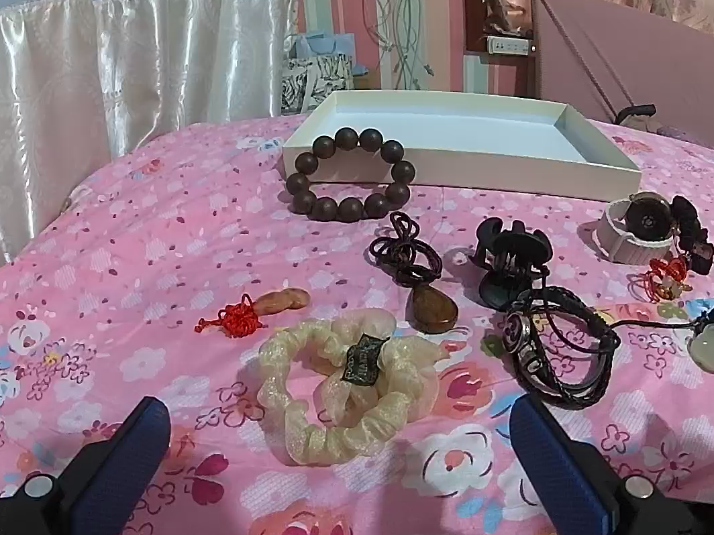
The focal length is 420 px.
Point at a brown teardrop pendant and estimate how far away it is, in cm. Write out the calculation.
Location: (432, 309)
Edge pixels: (409, 300), (455, 323)
Span in pixels = √((455 − 409)² + (323 − 300)²) = 51 px
Real span ≈ 2.8 cm
Distance from the camera = focal length × real span ÷ span in pixels = 420 × 2.8 ÷ 51 = 23.1 cm
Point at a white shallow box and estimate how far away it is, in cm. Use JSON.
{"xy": [462, 140], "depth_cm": 44.2}
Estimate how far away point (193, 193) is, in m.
0.341
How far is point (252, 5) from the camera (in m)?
0.700
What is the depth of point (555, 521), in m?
0.076
